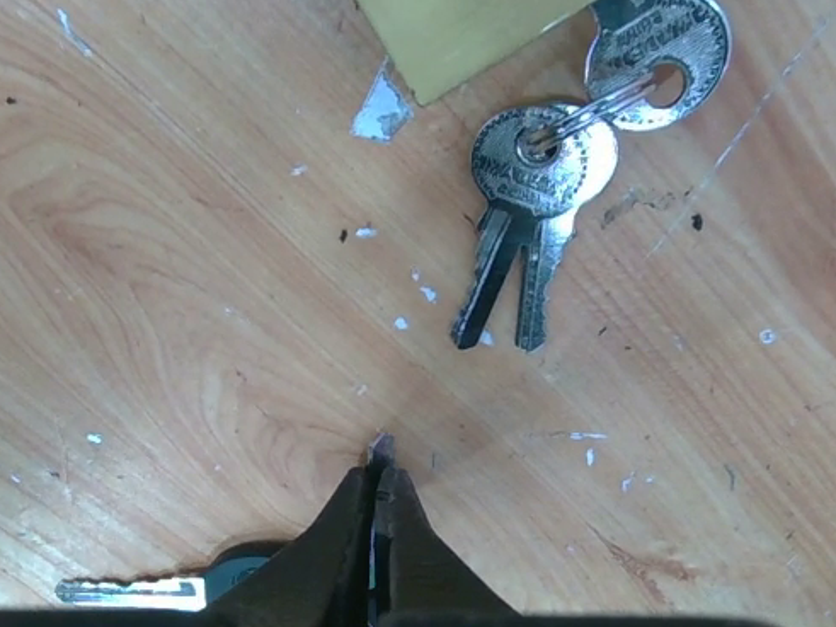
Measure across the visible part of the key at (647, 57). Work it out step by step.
Physical size ≈ 1.9 cm
Endpoints: (588, 57), (729, 57)
Size in the image = 729 - 588 = 141 px
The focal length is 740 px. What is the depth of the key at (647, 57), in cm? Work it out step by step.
Depth = focal length * physical size / size in the image = 740 * 1.9 / 141 = 10.0 cm
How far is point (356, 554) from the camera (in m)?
0.098
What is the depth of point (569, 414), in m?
0.143
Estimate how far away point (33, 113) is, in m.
0.113
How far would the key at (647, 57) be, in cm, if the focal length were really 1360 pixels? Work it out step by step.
Depth = focal length * physical size / size in the image = 1360 * 1.9 / 141 = 18.3 cm
